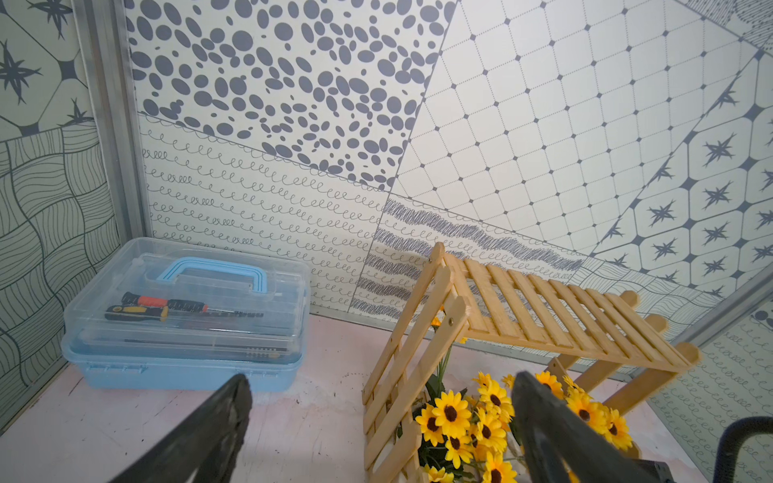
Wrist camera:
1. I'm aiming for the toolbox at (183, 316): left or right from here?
left
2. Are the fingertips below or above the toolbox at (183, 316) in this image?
below
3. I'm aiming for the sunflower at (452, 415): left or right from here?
right
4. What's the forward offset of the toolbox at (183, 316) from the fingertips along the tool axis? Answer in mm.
209 millimeters
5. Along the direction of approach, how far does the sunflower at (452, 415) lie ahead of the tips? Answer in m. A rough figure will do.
0.12 meters
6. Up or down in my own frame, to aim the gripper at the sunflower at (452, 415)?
down
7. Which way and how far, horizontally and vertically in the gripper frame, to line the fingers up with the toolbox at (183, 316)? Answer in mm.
left: 259 millimeters, down: 160 millimeters
